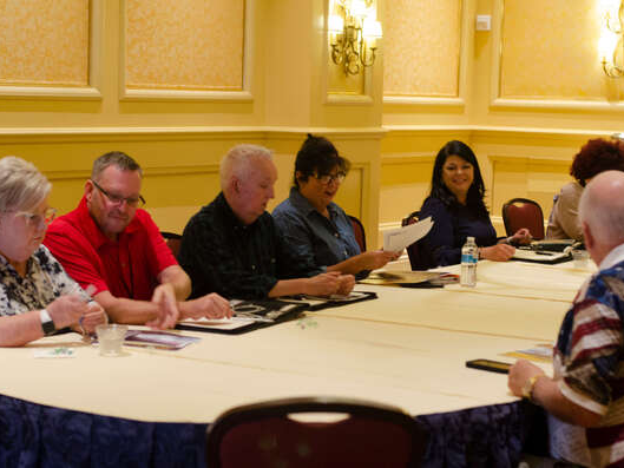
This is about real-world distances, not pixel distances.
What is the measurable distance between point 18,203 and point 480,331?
154 cm

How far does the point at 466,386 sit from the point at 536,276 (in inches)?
79.2

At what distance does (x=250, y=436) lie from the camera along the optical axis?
1.83 metres

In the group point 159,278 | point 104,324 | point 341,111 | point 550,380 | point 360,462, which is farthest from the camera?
point 341,111

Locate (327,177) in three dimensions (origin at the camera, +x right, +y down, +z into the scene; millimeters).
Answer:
(71, -263, 4464)

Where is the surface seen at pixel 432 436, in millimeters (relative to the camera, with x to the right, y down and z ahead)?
(283, 477, 2253)

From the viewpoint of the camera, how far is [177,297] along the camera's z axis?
360 cm

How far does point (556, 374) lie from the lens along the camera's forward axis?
2.38 m

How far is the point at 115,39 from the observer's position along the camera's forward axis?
5904 millimetres

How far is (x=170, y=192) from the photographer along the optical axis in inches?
253

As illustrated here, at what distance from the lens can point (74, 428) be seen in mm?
2240

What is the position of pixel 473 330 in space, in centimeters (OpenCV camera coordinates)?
(54, 32, 322)

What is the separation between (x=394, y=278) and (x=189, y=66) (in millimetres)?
2879

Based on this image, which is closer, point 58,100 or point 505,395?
point 505,395

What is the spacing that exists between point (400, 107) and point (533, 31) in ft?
5.30

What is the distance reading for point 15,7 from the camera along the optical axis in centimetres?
540

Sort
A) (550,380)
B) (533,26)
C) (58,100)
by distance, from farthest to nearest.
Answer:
1. (533,26)
2. (58,100)
3. (550,380)

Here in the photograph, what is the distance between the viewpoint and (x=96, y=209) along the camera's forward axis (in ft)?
11.6

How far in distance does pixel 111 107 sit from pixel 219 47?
108 centimetres

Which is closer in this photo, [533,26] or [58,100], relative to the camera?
[58,100]

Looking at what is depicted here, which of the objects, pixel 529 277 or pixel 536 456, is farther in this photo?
pixel 529 277

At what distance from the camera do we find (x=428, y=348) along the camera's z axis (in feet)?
9.64

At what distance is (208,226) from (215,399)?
1493mm
